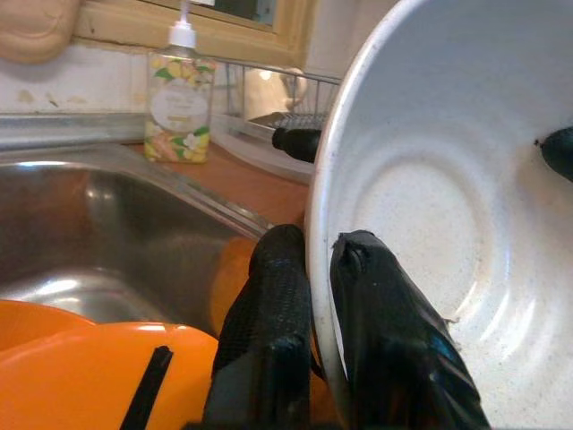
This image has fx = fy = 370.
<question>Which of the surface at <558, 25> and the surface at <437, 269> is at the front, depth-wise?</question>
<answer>Looks like the surface at <558, 25>.</answer>
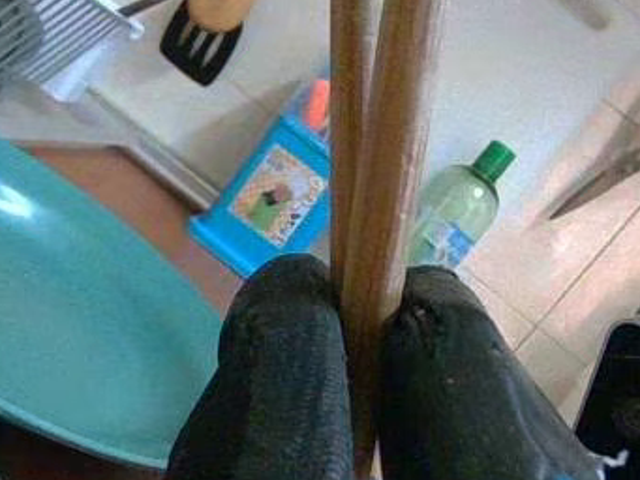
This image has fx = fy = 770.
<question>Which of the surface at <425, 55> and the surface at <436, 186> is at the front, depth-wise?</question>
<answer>Looks like the surface at <425, 55>.</answer>
